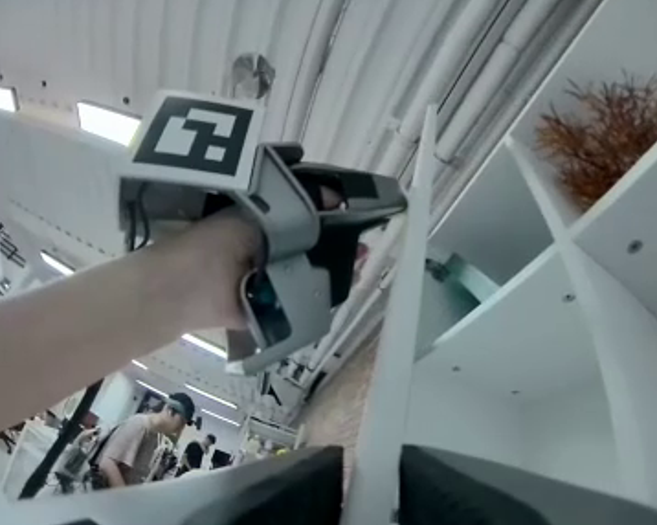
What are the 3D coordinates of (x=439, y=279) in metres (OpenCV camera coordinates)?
(0.223, 0.032, 0.529)

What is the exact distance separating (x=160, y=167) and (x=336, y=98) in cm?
153.1

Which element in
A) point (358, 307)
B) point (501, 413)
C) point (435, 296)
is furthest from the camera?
point (358, 307)

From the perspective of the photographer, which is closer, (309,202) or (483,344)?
(309,202)

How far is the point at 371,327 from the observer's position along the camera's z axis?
2.032 meters

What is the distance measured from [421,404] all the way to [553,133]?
0.409 metres

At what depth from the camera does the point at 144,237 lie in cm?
16.0

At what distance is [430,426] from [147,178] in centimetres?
39.7

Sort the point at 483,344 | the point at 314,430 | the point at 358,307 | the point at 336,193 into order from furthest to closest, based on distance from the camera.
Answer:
the point at 314,430 → the point at 358,307 → the point at 483,344 → the point at 336,193

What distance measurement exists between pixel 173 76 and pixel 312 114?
94.9cm

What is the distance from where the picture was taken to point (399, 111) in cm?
133.0

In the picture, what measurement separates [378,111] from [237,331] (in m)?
1.491

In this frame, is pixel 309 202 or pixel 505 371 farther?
pixel 505 371

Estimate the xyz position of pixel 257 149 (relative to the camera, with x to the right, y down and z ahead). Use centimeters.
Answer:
(-3.7, -5.9, 14.4)

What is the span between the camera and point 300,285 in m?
0.153

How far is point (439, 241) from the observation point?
0.583 meters

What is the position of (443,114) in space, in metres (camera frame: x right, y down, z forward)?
(0.432, -0.598, 0.994)

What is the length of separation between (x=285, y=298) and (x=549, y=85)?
0.511 m

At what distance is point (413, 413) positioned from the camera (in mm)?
328

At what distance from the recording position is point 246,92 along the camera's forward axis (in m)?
1.107

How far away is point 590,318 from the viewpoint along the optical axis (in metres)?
0.123

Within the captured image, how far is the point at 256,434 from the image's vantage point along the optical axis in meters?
2.351

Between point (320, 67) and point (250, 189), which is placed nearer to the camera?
point (250, 189)
